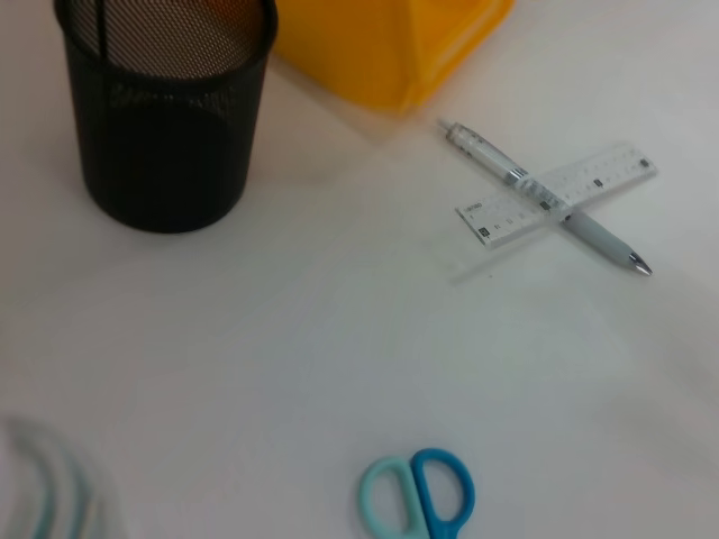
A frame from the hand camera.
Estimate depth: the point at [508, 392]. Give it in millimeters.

Depth: 331 mm.

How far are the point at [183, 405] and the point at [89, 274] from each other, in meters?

Best guess: 0.074 m.

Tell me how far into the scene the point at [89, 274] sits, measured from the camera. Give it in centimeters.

30.8 cm or so.

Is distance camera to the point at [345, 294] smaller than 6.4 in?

no

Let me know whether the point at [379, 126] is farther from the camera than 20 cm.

yes

